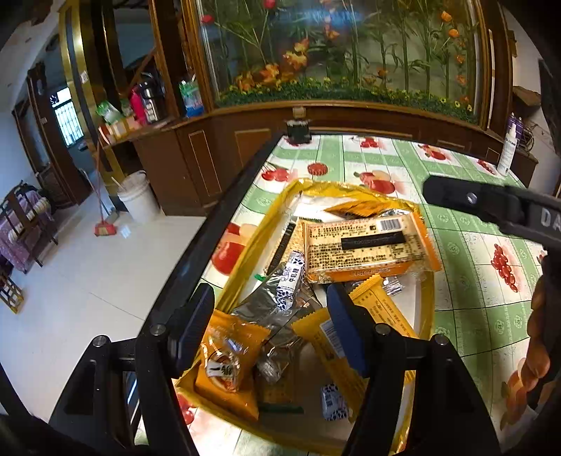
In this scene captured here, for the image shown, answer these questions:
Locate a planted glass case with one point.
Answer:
[337,53]

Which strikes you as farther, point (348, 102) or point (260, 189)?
point (348, 102)

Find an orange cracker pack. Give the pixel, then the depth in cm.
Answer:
[368, 247], 17.0 cm

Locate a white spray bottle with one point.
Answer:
(508, 147)

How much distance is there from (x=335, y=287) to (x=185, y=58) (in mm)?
1625

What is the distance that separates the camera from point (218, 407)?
125 millimetres

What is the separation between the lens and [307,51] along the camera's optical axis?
856 millimetres

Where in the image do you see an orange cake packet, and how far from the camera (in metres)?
[230,365], 0.130 metres

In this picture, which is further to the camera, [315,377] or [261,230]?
[261,230]

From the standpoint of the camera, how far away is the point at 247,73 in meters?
1.03

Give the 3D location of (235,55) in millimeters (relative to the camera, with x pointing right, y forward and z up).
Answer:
(-206, 967, 1035)

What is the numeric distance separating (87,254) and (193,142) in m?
1.48

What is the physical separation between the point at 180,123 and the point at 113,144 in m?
0.70

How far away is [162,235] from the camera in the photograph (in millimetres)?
1522

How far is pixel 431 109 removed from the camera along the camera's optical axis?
2.834ft

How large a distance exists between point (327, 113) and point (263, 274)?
1.11 m

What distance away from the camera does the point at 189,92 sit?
1095 mm

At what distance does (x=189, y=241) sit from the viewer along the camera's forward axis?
4.713 ft

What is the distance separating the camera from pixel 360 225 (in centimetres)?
18.8

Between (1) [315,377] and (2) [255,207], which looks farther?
(2) [255,207]

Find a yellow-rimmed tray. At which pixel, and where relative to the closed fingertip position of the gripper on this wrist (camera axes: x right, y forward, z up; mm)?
(428, 302), offset (150, 25, -33)

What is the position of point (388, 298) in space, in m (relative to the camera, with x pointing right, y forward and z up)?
(0.090, 0.141, -0.052)
